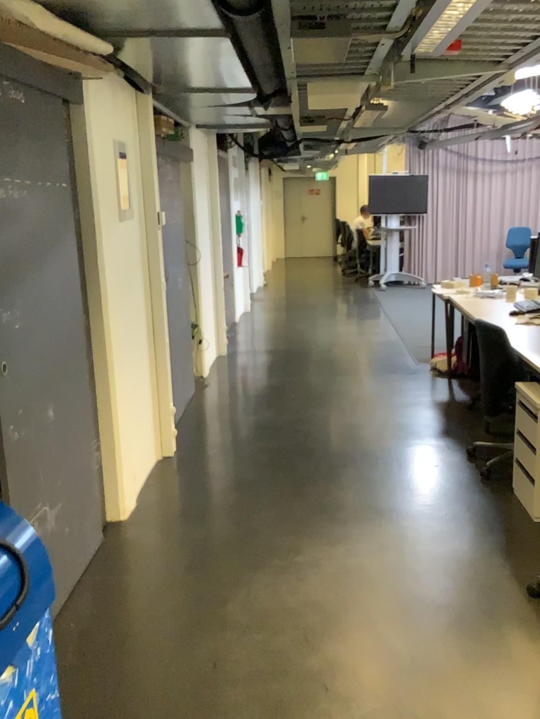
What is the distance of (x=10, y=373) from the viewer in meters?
2.85

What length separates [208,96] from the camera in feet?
16.6

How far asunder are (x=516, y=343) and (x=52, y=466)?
253 cm

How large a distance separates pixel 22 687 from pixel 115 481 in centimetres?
279

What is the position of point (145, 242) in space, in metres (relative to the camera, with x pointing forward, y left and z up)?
(4.75, 0.73, 0.68)

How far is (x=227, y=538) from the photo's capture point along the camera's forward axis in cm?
381

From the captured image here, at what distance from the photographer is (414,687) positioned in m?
2.60

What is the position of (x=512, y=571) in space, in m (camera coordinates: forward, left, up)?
(3.37, -1.04, -0.91)

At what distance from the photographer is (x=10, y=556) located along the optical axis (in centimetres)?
141

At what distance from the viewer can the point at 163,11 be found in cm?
263

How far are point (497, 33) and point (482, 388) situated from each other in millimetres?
2481

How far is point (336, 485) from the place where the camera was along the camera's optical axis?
4.45 metres

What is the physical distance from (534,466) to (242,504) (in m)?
1.50

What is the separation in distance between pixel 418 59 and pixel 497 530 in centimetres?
217

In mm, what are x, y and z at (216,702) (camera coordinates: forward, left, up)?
(2560, 172, -1109)

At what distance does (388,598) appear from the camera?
126 inches

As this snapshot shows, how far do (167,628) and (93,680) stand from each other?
1.29 feet

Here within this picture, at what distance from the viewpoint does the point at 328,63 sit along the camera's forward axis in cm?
295
